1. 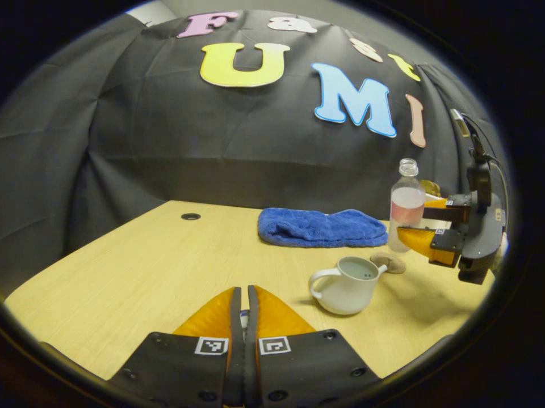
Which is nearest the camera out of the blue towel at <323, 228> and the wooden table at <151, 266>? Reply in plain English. The wooden table is closest.
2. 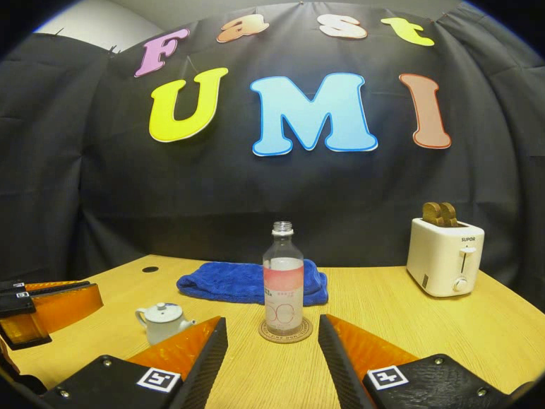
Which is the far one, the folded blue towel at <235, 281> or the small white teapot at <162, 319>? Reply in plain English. The folded blue towel lies farther out.
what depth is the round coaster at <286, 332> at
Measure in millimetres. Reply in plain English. It's 298 mm away.
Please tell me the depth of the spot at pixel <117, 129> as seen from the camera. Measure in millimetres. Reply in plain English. 772 mm.
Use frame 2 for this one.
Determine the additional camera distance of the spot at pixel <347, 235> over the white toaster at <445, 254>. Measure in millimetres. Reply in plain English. 283 mm behind.
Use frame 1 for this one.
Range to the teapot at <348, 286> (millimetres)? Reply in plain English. Looks like 186 mm.
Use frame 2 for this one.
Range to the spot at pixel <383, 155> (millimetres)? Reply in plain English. Depth: 568 mm.
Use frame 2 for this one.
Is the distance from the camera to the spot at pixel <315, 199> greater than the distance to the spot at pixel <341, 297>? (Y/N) Y
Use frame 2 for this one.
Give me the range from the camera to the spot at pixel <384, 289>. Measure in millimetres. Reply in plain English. Approximately 431 mm.
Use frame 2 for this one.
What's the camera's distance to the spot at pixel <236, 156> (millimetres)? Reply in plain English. It's about 672 mm away.
